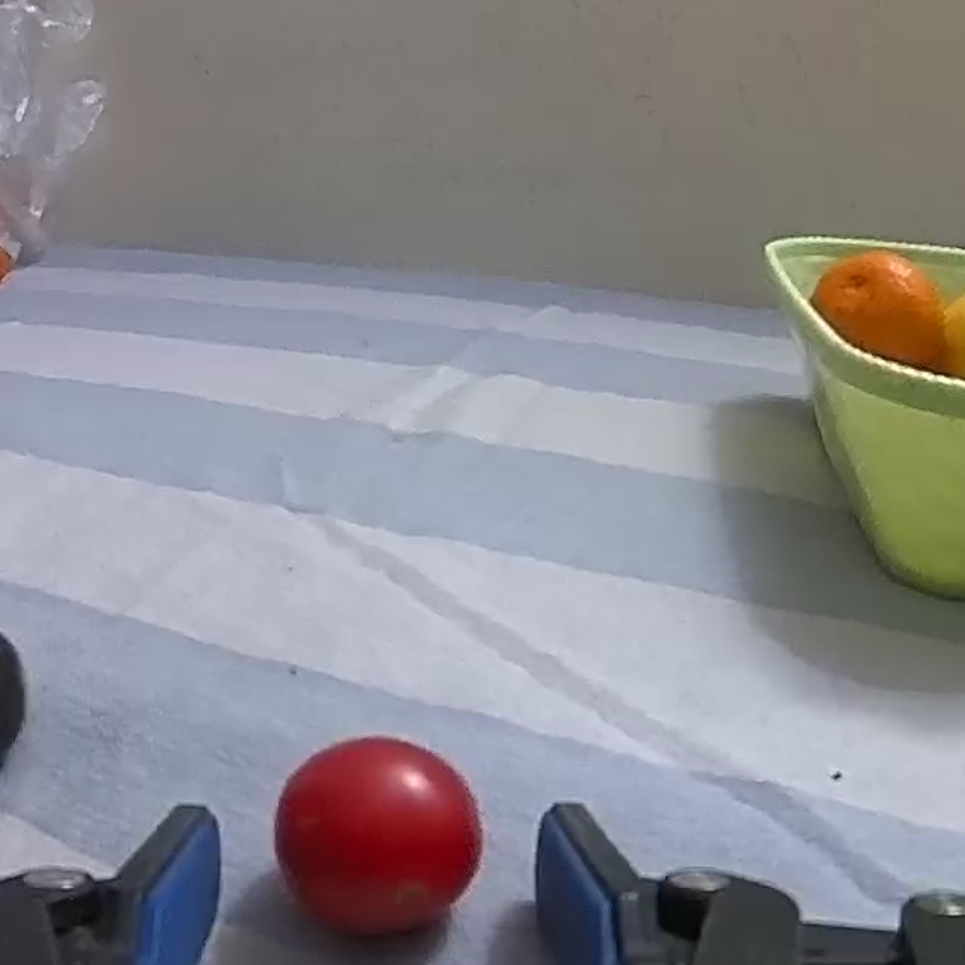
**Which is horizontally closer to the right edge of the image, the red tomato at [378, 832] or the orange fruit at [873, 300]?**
the orange fruit

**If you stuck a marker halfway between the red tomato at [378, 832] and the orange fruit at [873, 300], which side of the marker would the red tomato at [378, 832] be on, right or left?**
left

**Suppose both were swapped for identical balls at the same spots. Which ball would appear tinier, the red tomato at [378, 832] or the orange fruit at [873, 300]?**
the orange fruit

